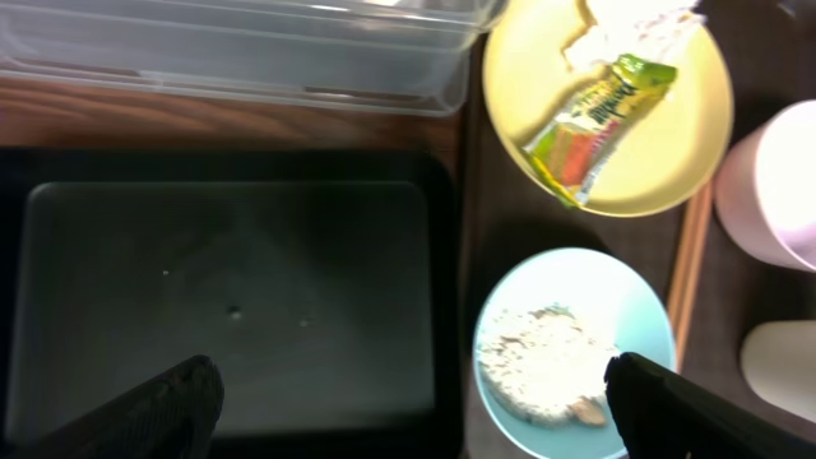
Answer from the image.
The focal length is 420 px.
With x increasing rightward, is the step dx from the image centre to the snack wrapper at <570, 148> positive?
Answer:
yes
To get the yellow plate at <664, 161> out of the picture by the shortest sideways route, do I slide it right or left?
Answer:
right
